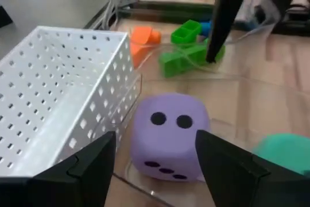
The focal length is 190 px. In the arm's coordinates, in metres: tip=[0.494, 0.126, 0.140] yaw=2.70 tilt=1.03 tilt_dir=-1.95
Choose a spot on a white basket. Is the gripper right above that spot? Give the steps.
White basket: at (41, 97)
Spot straight below the gripper: (162, 199)
Gap right in the image ≈ -0.179 m
Gap up in the image ≈ 0.141 m
Image right, in the arm's axes = (cos(yaw), sin(yaw)) = (cos(2.70), sin(2.70)) = (-0.904, 0.427)
Image up, in the arm's axes = (-sin(yaw), cos(yaw)) = (-0.427, -0.904)
Move = gap right × image right + gap up × image up = -0.179 × (-0.904, 0.427) + 0.141 × (-0.427, -0.904) = (0.102, -0.204) m
New position = tip + move = (0.494, 0.126) + (0.102, -0.204) = (0.596, -0.078) m
Length of the move = √(0.102² + (-0.204)²) = 0.228 m
Lined up (within 0.02 m)? 0.228 ≥ 0.02, so no
